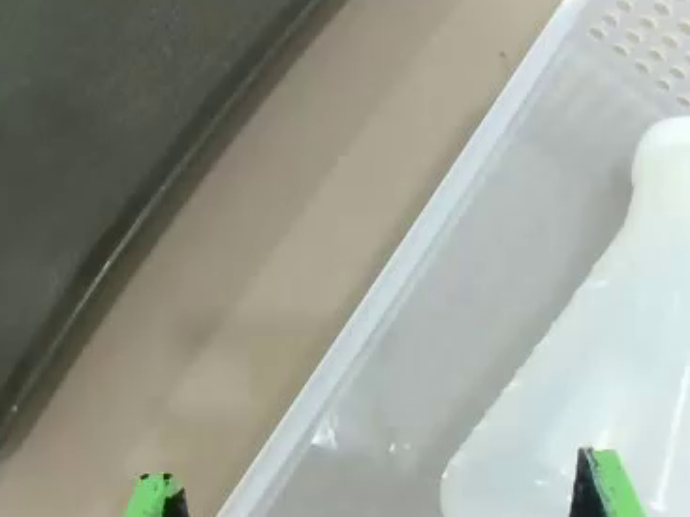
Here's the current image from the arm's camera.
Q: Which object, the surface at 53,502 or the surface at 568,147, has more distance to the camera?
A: the surface at 568,147
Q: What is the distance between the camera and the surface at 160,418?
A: 9.4 inches
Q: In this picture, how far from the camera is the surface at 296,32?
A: 10.3 inches
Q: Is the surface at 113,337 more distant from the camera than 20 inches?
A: nope
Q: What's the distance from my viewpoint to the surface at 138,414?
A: 9.3 inches
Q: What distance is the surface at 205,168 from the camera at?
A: 10.0 inches
